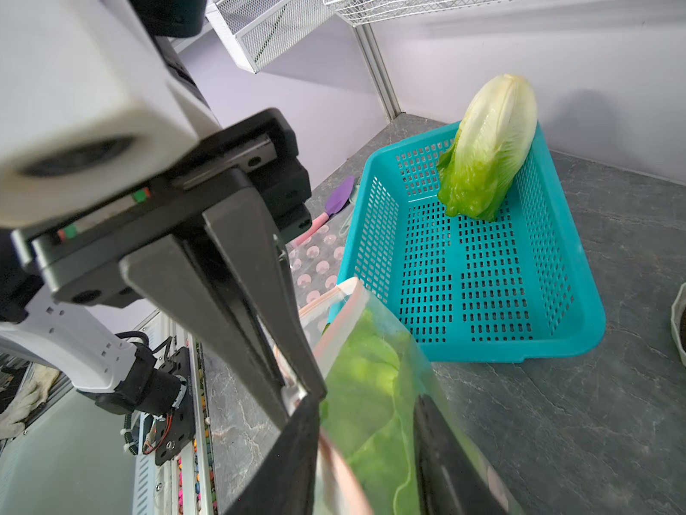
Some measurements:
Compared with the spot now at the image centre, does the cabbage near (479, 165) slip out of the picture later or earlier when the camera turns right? later
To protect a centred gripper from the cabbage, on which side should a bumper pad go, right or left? right
